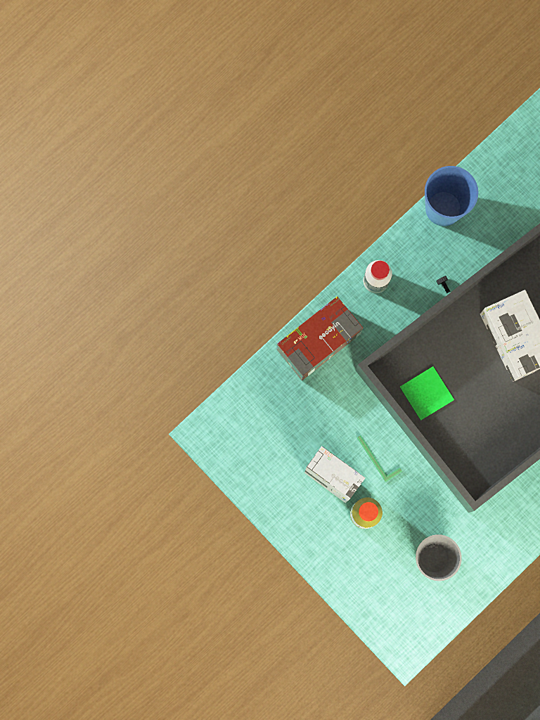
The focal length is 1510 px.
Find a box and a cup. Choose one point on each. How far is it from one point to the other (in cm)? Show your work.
Box: pixel (319, 338), depth ≈ 246.4 cm
Cup: pixel (438, 557), depth ≈ 248.1 cm
Difference in the image plane ≈ 40.9 cm
Depth difference = 248.1 - 246.4 = 1.7 cm
Straight-line distance = √(difference in the image plane² + depth difference²) = √(40.9² + 1.7²) = 40.9 cm
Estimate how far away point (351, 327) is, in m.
2.47
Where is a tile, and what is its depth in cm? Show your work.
Position in the image: (427, 393)
Edges: (416, 376), (437, 409)
Size in pixels = √((437 - 416)² + (409 - 376)²) = 39 px
Physical size ≈ 6.5 cm
Distance from the camera = focal length × physical size / size in pixels = 1510 × 6.5 / 39 = 251.7 cm
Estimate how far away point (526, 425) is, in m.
2.51
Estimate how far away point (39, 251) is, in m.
3.44
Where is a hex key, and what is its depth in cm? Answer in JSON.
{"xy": [376, 463], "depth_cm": 250.0}
